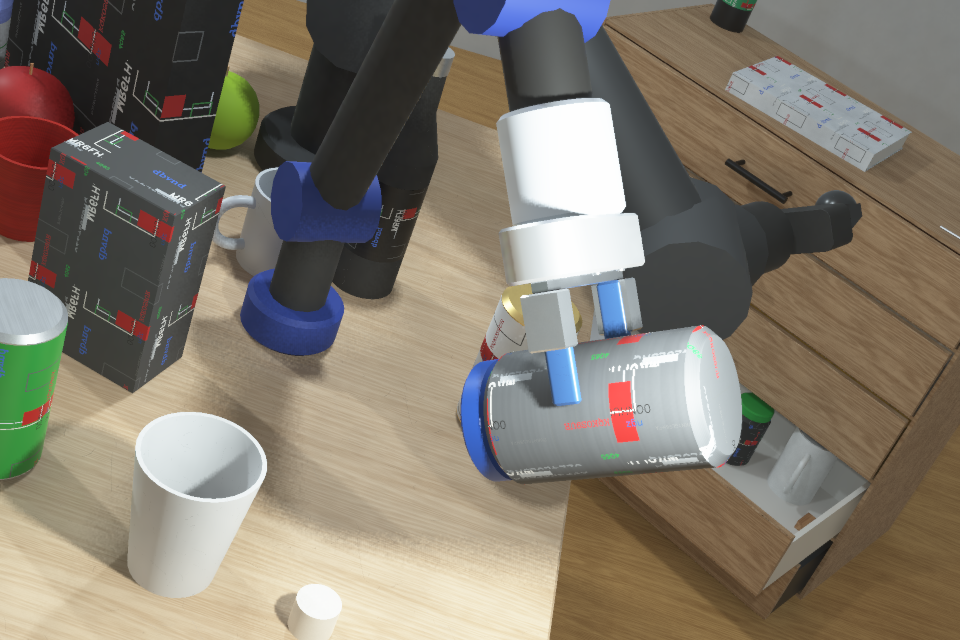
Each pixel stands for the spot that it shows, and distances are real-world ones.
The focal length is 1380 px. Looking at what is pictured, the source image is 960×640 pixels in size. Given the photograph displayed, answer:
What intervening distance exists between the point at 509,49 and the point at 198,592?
1.304 ft

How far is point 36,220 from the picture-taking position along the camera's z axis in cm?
111.0

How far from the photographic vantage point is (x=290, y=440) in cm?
103.1

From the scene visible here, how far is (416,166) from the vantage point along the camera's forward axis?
1.143 meters

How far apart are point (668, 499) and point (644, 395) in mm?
1282

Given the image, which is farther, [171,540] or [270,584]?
[270,584]

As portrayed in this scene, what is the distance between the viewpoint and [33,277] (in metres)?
1.007

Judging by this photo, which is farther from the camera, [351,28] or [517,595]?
[351,28]

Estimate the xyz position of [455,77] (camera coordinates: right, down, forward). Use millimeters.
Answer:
(-59, -582, 3319)

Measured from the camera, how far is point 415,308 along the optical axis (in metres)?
1.228

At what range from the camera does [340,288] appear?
121.4cm

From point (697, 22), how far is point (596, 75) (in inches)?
45.97

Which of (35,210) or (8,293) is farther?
(35,210)

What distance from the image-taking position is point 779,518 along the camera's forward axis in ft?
6.801

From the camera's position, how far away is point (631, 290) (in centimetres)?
80.8

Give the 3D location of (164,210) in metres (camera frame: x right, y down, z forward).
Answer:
(-0.213, -0.074, 0.933)

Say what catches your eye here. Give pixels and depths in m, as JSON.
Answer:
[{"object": "jar", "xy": [616, 415], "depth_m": 0.727}, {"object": "box", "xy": [124, 250], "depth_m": 0.961}]

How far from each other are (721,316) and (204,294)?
426 millimetres
